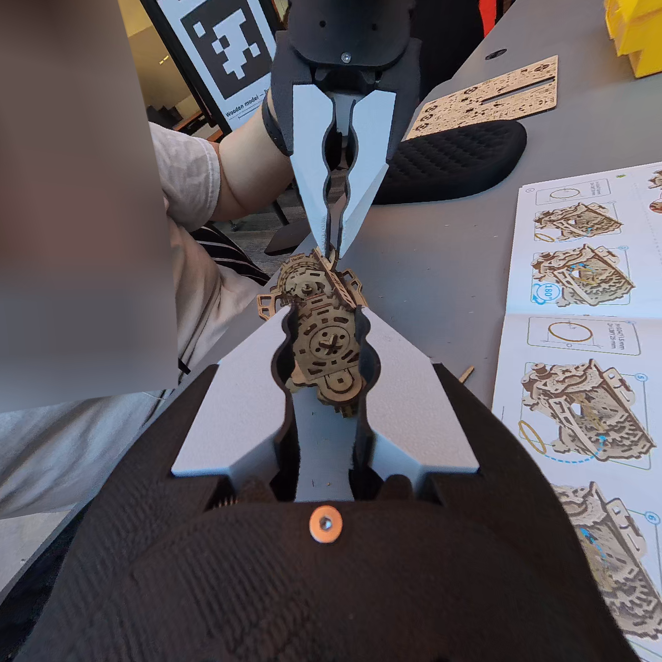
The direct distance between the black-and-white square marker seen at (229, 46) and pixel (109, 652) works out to 95.9 centimeters.
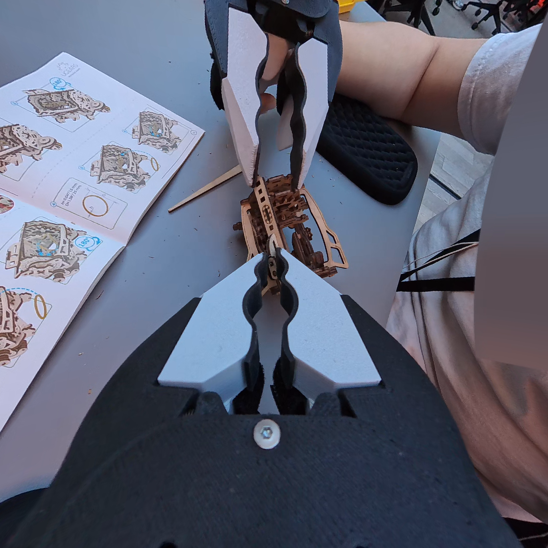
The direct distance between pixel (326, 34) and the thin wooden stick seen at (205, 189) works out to 15.0 centimeters.
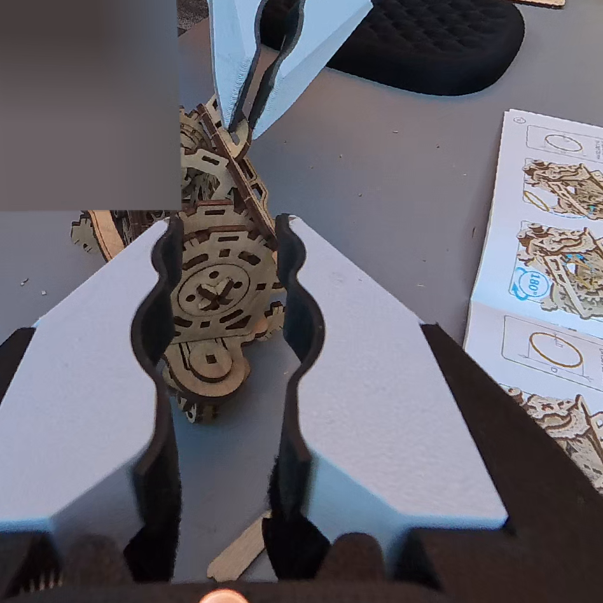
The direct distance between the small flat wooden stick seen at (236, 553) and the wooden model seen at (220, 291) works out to 8.3 centimeters.
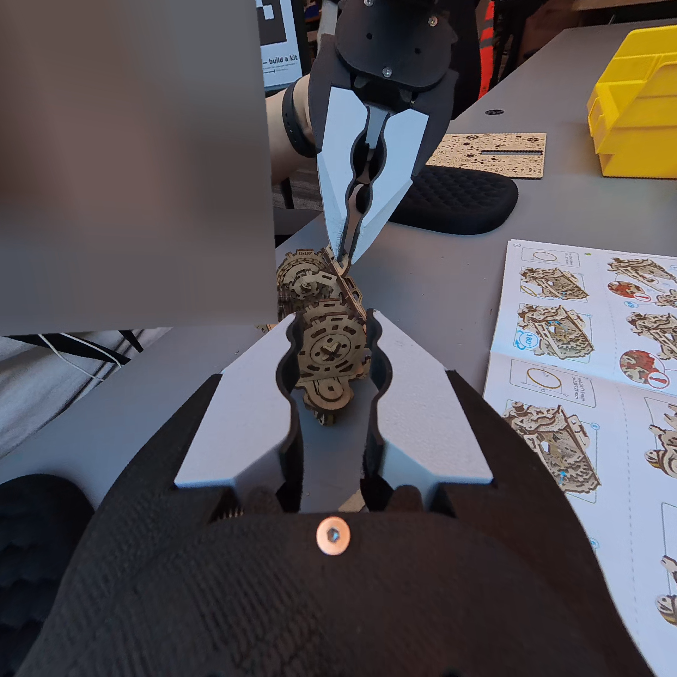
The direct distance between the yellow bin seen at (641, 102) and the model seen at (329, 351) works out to 41.3 centimeters.
